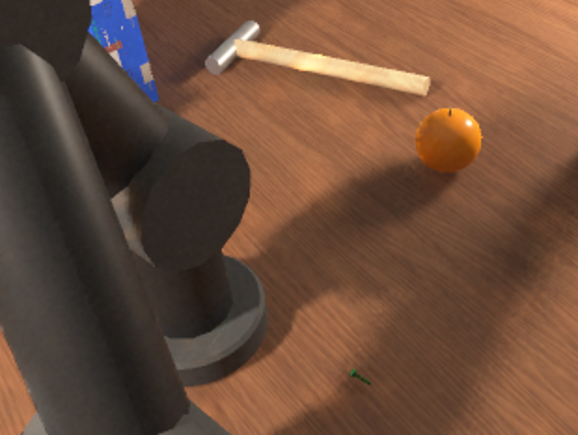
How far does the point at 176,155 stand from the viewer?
1.653ft

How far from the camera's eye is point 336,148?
887 millimetres

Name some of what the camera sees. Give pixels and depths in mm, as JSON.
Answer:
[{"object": "hammer", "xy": [310, 64], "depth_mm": 996}]

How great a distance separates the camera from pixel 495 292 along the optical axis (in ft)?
2.297

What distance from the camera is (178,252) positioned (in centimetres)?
54.7

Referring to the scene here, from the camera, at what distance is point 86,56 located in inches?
17.54

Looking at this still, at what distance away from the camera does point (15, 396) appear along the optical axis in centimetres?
66.8

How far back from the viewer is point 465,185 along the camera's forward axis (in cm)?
81.5
